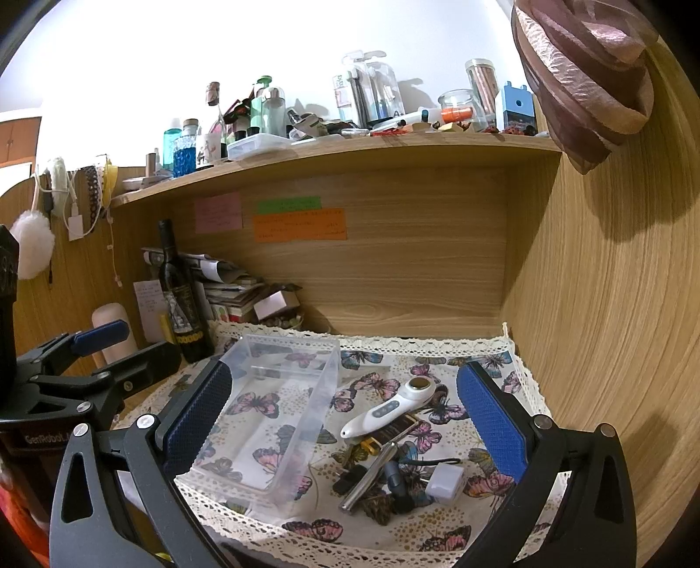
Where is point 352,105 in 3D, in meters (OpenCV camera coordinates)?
(0.017, -0.329, 0.399)

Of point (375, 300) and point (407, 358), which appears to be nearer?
point (407, 358)

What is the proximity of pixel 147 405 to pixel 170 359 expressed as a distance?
355 millimetres

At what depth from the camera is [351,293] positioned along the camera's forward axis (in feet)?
1.843

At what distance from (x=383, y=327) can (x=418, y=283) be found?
12.3 centimetres

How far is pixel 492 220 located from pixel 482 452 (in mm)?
396

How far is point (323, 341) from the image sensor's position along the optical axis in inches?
15.78

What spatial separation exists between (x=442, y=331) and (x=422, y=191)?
0.946 ft

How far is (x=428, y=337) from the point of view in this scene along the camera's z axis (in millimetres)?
549

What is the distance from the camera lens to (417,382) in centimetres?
35.2

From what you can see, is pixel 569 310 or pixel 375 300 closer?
pixel 569 310

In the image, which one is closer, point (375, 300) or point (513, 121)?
point (513, 121)

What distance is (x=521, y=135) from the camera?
21.5 cm

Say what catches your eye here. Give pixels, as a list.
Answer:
- butterfly cloth (438, 533)

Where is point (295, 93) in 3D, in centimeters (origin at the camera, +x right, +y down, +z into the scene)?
(-10.4, -42.7, 46.8)

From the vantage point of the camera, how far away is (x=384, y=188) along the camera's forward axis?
1.564 ft

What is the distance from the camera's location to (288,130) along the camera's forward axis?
396 millimetres

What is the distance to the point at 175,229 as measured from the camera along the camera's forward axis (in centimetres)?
61.8
